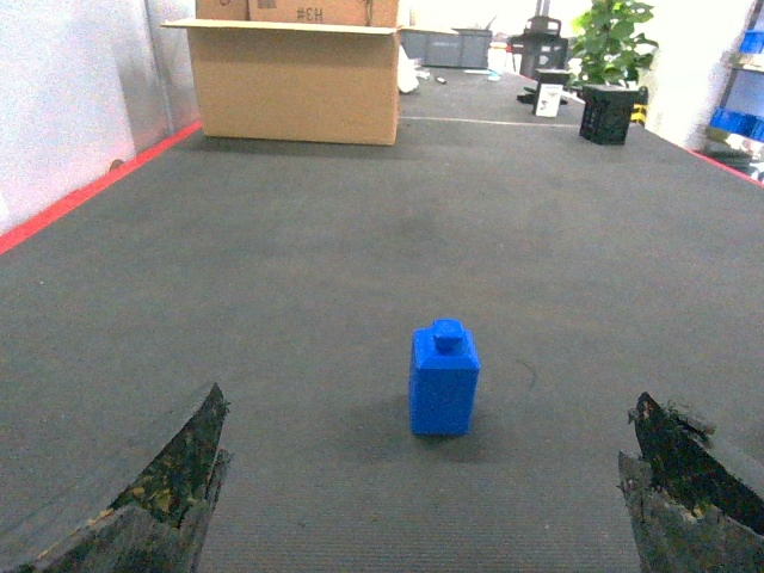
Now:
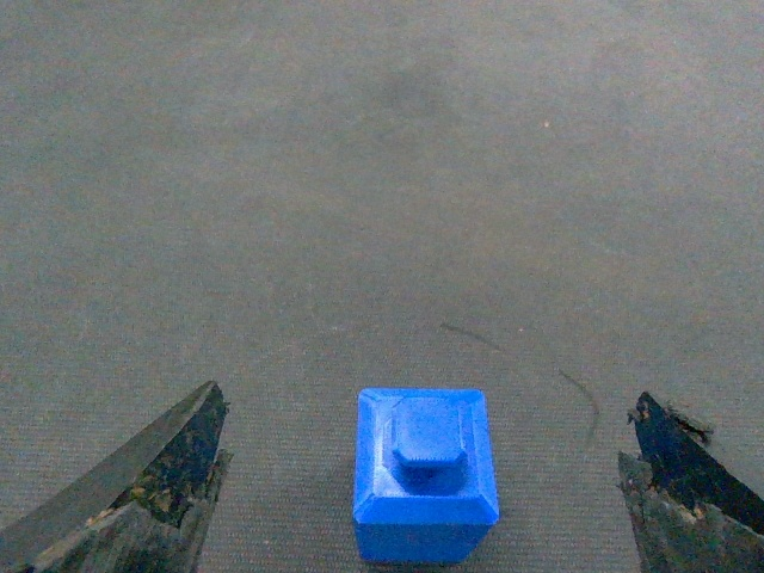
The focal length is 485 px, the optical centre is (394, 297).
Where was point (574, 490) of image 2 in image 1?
[523, 404]
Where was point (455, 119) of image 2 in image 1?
[443, 243]
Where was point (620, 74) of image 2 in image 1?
[548, 219]
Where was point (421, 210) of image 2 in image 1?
[428, 287]
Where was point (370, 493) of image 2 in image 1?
[424, 353]
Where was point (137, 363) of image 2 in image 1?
[274, 355]
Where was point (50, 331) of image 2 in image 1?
[220, 342]
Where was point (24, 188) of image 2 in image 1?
[183, 276]
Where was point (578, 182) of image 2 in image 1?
[522, 274]
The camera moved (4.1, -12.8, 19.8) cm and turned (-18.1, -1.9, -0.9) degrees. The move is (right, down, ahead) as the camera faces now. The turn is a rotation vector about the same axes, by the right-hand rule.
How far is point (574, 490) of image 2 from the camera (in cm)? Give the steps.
Same point in image 1: (523, 404)
Lens distortion: small
Without the rotation = (523, 404) rotated by (18.1, 1.9, 0.9) degrees = (537, 251)
Shift in y = 251 − 490 = -239 px
Pixels from centre = 251 − 297 = -46 px
Depth = (focal length × move down − pixels from centre × move ahead) ÷ shift = (485 × (-12.8) − (-46) × 19.8) ÷ (-239) = (-6208 − (-910.8)) ÷ (-239) = -5297.2 ÷ (-239) = 22.2 cm
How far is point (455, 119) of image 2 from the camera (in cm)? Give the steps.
Same point in image 1: (443, 243)
Lens distortion: small
Without the rotation = (443, 243) rotated by (18.1, 1.9, 0.9) degrees = (467, 77)
Shift in y = 77 − 119 = -42 px
Pixels from centre = 77 − 297 = -220 px
Depth = (focal length × move down − pixels from centre × move ahead) ÷ shift = (485 × (-12.8) − (-220) × 19.8) ÷ (-42) = (-6208 − (-4356)) ÷ (-42) = -1852 ÷ (-42) = 44.1 cm
